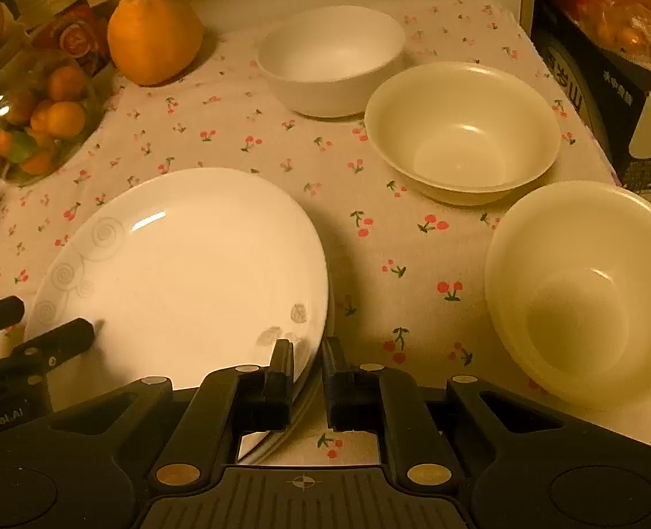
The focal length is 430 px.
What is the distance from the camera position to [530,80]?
28.9cm

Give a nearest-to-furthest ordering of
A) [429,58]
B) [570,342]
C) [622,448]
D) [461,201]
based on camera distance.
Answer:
[622,448] → [570,342] → [461,201] → [429,58]

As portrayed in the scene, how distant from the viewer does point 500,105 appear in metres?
0.246

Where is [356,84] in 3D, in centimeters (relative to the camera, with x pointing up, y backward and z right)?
(11.4, -25.6, 2.0)

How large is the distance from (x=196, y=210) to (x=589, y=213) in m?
0.208

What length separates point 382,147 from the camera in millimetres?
230

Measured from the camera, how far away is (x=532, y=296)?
204 millimetres

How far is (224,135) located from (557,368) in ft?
0.905

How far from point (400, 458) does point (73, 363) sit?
0.210 metres

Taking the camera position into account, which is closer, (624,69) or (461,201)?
(461,201)

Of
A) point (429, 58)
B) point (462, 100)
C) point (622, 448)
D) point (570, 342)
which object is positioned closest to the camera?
point (622, 448)

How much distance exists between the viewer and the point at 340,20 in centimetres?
30.5

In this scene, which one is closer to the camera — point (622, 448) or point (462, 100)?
point (622, 448)

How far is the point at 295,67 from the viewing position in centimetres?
32.4

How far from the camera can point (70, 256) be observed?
22.5 centimetres

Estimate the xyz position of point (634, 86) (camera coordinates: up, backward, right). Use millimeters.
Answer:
(209, -387, 379)

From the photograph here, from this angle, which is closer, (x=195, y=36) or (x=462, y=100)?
(x=462, y=100)

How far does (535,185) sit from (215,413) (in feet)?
0.776

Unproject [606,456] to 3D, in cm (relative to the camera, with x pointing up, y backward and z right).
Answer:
(-3.3, -5.5, 4.7)

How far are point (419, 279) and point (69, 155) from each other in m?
0.324

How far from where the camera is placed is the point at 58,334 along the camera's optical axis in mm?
188

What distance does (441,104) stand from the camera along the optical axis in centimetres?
26.0

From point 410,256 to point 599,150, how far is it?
0.173 metres
